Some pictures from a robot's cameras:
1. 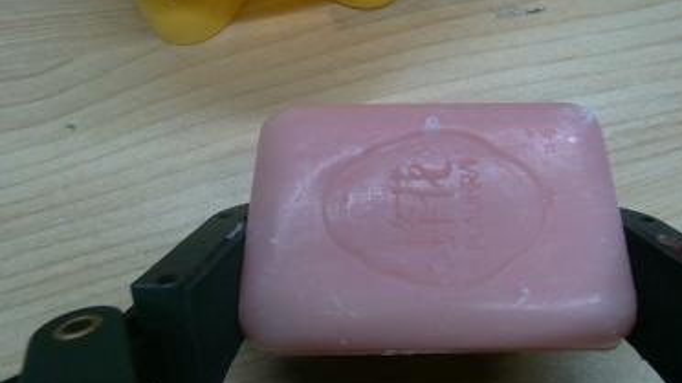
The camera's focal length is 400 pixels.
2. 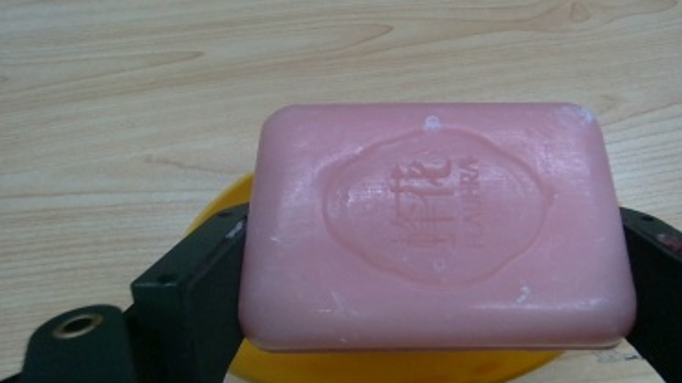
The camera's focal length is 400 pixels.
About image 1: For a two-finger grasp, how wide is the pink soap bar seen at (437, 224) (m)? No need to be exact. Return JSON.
{"estimate_m": 0.05}
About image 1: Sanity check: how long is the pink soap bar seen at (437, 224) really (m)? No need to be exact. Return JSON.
{"estimate_m": 0.07}
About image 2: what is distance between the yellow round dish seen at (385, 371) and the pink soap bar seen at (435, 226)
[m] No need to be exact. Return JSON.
{"estimate_m": 0.05}
